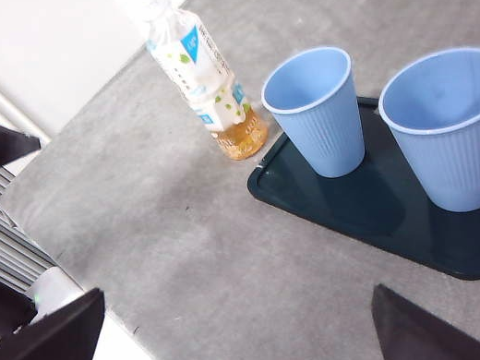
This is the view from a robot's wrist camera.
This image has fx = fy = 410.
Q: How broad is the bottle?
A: 5.7 cm
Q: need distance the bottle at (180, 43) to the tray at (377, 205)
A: 23.8 cm
